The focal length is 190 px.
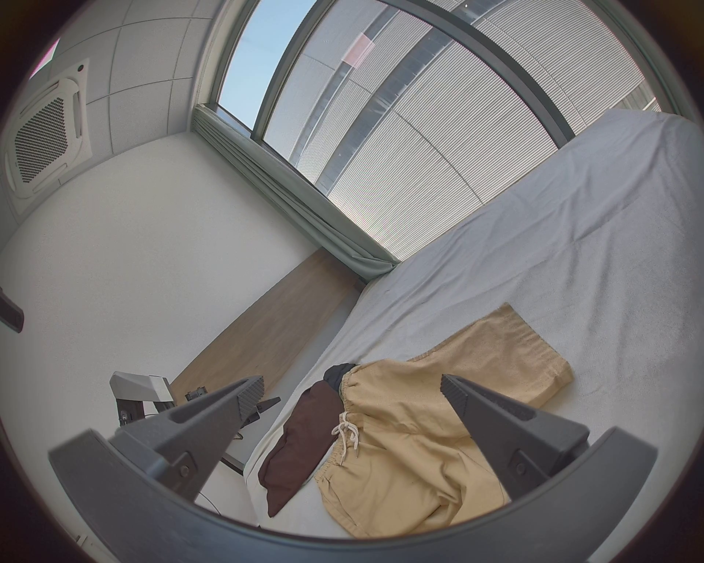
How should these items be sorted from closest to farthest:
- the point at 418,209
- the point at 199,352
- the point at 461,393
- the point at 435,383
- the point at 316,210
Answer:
the point at 461,393 < the point at 435,383 < the point at 199,352 < the point at 418,209 < the point at 316,210

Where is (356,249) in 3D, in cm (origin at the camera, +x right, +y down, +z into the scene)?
(3.8, -23.2, 134.7)

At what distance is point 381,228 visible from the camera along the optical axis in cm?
130.4

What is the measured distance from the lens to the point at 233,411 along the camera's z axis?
0.060 meters

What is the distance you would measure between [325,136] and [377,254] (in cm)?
92.0

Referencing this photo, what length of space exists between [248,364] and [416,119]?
5.283 feet

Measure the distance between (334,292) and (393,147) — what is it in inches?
40.49

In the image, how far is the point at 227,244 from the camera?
110.5 centimetres

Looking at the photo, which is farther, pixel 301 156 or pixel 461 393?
pixel 301 156

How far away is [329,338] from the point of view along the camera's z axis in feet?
3.855

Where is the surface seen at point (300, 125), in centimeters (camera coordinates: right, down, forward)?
(-38.3, -117.3, 114.7)

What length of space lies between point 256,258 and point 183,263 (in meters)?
0.461

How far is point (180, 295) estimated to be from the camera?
83.0 centimetres

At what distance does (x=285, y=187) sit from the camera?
1.289 metres

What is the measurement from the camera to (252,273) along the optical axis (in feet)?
3.696

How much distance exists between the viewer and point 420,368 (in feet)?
1.177

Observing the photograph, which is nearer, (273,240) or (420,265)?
(420,265)

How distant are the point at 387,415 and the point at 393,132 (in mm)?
1309

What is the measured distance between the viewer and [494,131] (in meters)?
0.676

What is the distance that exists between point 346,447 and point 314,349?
774 mm

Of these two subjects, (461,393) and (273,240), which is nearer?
(461,393)

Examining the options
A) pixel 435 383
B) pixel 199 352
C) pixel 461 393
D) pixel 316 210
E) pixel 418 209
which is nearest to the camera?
pixel 461 393

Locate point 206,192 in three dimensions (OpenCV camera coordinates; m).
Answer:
(-1.118, -0.694, 1.160)
